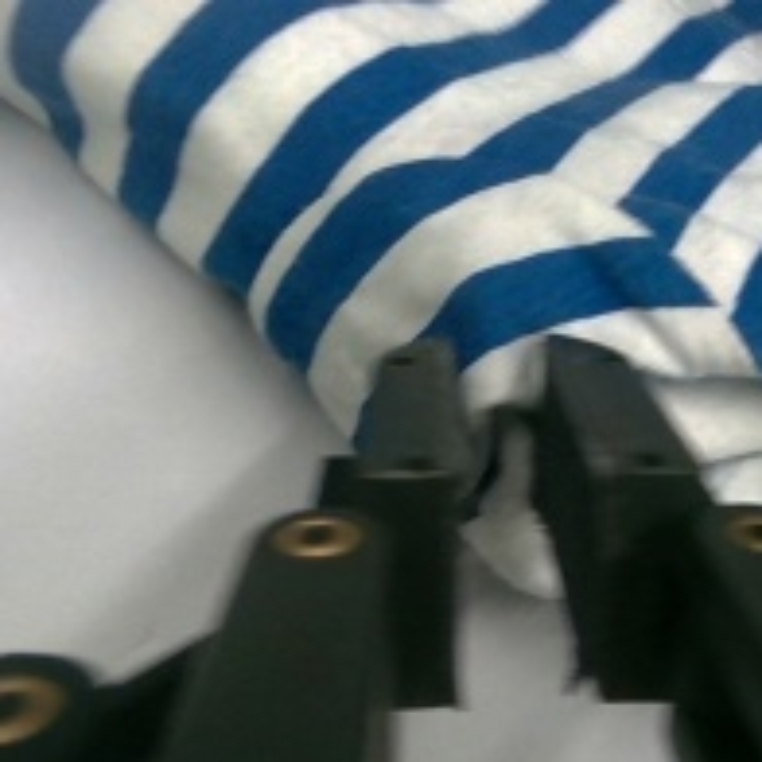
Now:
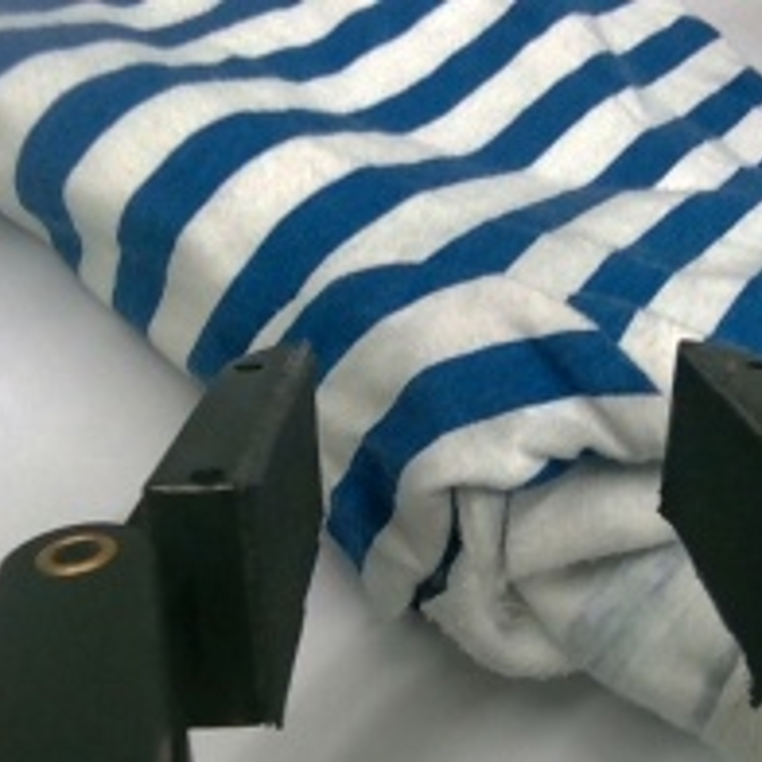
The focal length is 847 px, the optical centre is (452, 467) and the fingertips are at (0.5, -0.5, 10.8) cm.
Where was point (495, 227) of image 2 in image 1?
[537, 122]
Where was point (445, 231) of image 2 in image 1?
[485, 124]
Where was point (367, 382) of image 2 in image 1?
[406, 289]
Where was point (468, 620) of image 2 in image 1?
[504, 545]
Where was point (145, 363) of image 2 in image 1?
[153, 260]
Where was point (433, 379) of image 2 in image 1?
[479, 287]
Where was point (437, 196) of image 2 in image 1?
[473, 83]
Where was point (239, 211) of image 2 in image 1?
[261, 94]
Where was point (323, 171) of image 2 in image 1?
[351, 50]
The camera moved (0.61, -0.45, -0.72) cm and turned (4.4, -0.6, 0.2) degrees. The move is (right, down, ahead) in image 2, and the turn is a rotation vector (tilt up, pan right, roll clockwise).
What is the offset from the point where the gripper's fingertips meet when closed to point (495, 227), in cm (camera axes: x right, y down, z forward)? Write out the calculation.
Match in image 1: (537, 122)
Lens distortion: small
Without the rotation = (537, 122) rotated by (-4.4, 0.6, -0.2) degrees = (542, 195)
Disparity in x = 542 − 495 = 47 px
Pixels from centre = 542 − 452 = 90 px
Depth = (focal length × move right − pixels from centre × move ahead) ÷ disparity = (847 × 0.61 − 90 × (-0.72)) ÷ 47 = (516.67 − (-64.8)) ÷ 47 = 581.47 ÷ 47 = 12.4 cm
Right of the camera = (x − centre x) × depth ÷ focal length = (495 − 452) × 12.4 ÷ 847 = 0.6 cm
Down from the camera = (y − centre y) × depth ÷ focal length = (227 − 467) × 12.4 ÷ 847 = -3.5 cm
Offset = (right, down, depth) − fingertips = (0.6, -3.5, 12.4) − (0.5, -0.5, 10.8) = (0.1, -3.0, 1.6) cm
Between the fingers? no
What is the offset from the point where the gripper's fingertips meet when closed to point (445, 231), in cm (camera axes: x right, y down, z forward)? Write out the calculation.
Match in image 1: (485, 124)
Lens distortion: small
Without the rotation = (485, 124) rotated by (-4.4, 0.6, -0.2) degrees = (492, 197)
Disparity in x = 492 − 445 = 47 px
Pixels from centre = 492 − 452 = 40 px
Depth = (focal length × move right − pixels from centre × move ahead) ÷ disparity = (847 × 0.61 − 40 × (-0.72)) ÷ 47 = (516.67 − (-28.8)) ÷ 47 = 545.47 ÷ 47 = 11.6 cm
Right of the camera = (x − centre x) × depth ÷ focal length = (445 − 452) × 11.6 ÷ 847 = -0.1 cm
Down from the camera = (y − centre y) × depth ÷ focal length = (231 − 467) × 11.6 ÷ 847 = -3.2 cm
Offset = (right, down, depth) − fingertips = (-0.1, -3.2, 11.6) − (0.5, -0.5, 10.8) = (-0.6, -2.7, 0.8) cm
Between the fingers? no
